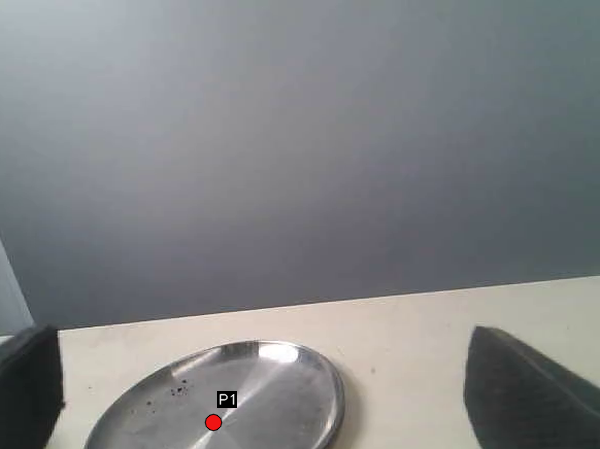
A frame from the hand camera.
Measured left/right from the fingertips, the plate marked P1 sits 4.9 cm to the left.
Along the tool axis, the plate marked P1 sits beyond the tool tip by 29.3 cm.
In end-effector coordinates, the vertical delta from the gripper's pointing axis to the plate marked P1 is 27.7 cm down.
